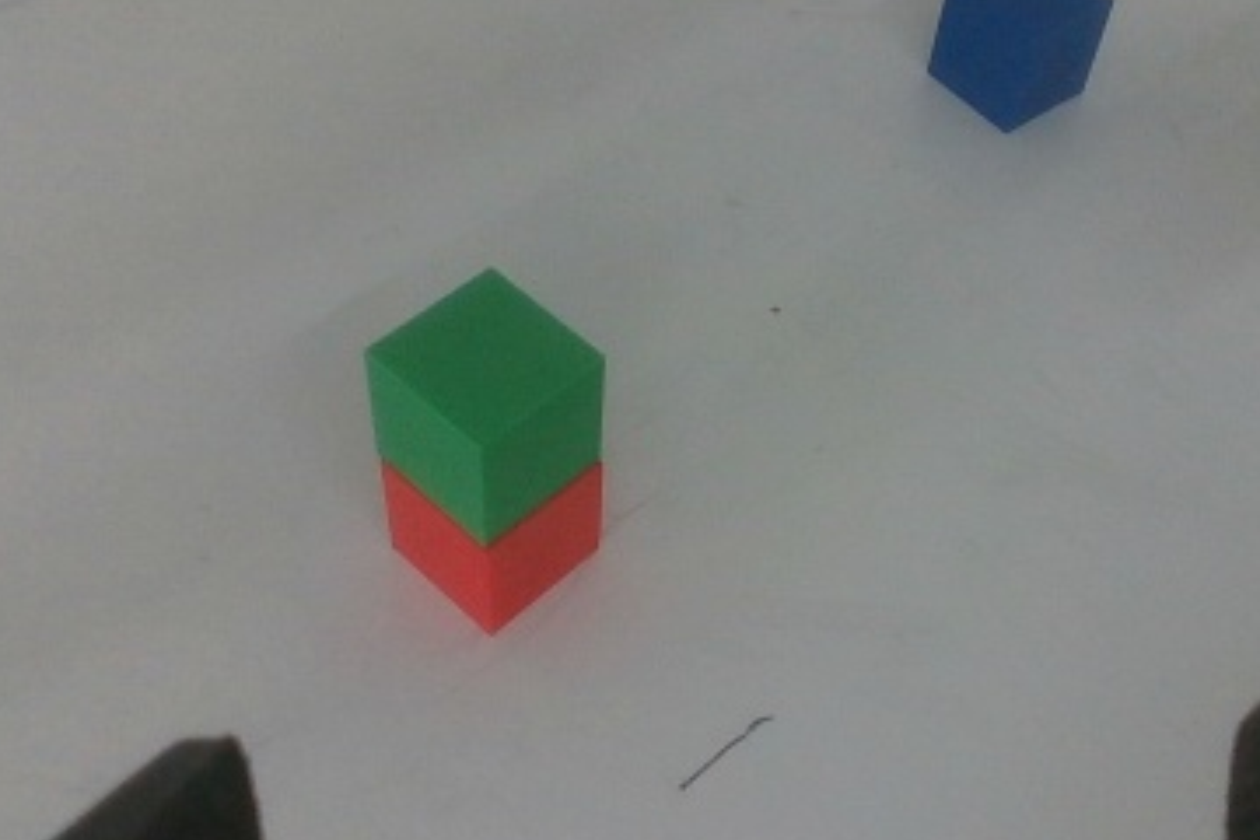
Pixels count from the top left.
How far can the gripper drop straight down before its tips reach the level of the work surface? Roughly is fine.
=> 349 mm
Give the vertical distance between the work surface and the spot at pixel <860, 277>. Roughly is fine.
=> 0 mm
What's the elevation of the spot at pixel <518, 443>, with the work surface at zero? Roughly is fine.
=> 93 mm
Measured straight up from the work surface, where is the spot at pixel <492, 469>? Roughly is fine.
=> 91 mm
